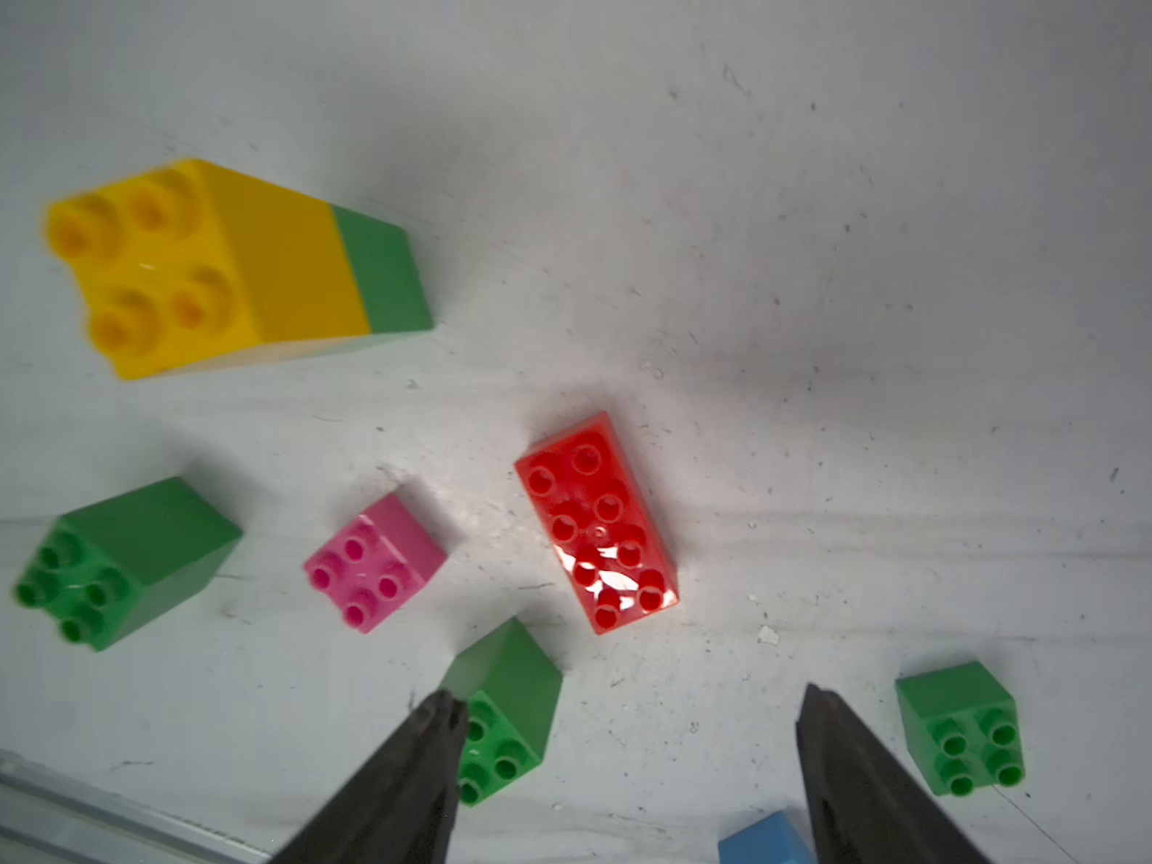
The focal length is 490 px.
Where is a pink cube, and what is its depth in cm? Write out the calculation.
Position in the image: (382, 558)
Edges: (344, 528), (405, 601)
Size in the image = sqrt((405 - 344)^2 + (601 - 528)^2) = 95 px
Real size ≈ 3.0 cm
Depth = focal length * real size / size in the image = 490 * 3.0 / 95 = 15.5 cm
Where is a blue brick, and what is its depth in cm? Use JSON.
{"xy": [766, 850], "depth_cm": 19.5}
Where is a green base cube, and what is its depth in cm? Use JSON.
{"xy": [956, 704], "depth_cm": 17.1}
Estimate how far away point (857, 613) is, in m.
0.184
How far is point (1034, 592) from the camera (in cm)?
17.9
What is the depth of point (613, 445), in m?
0.158
